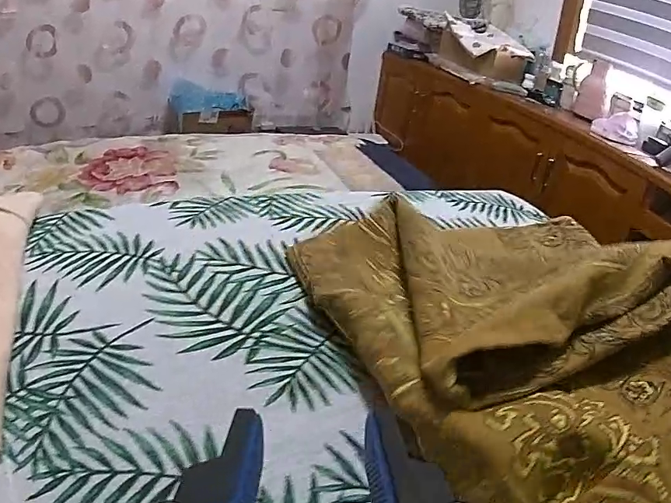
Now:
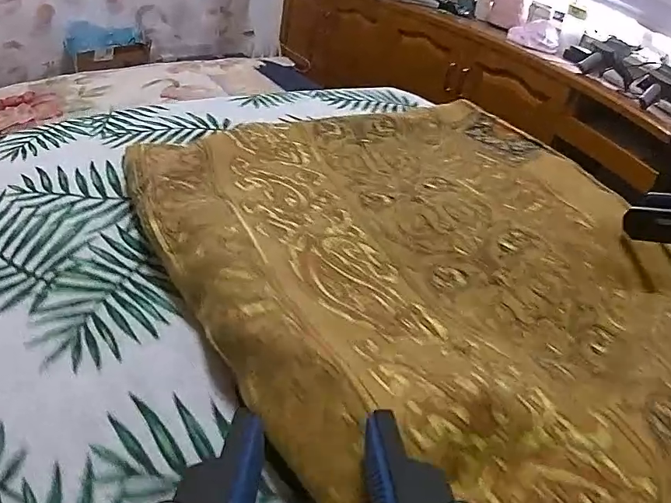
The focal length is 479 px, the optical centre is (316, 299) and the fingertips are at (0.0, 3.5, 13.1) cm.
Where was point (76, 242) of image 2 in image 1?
[274, 309]
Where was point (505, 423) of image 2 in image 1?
[588, 448]
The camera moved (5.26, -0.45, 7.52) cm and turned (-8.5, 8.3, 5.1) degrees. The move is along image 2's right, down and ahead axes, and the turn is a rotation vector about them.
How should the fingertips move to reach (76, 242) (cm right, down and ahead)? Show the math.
In image 1: (274, 309)
Lens distortion: too large to triangulate
Estimated depth ≈ 23.0 cm
Right of the camera ≈ -12.8 cm
Down from the camera ≈ -3.0 cm
Offset = (right, down, depth) − fingertips = (-12.8, -3.0, 23.0) − (0.0, 3.5, 13.1) = (-12.8, -6.5, 9.9) cm
Would closing now pinch that exact spot? no
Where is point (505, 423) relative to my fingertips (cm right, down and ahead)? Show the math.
In image 1: (588, 448)
Lens distortion: too large to triangulate
Estimated depth ≈ 14.4 cm
Right of the camera ≈ 6.2 cm
Down from the camera ≈ 4.1 cm
Offset = (right, down, depth) − fingertips = (6.2, 4.1, 14.4) − (0.0, 3.5, 13.1) = (6.2, 0.6, 1.3) cm
Would closing now pinch that exact spot? no
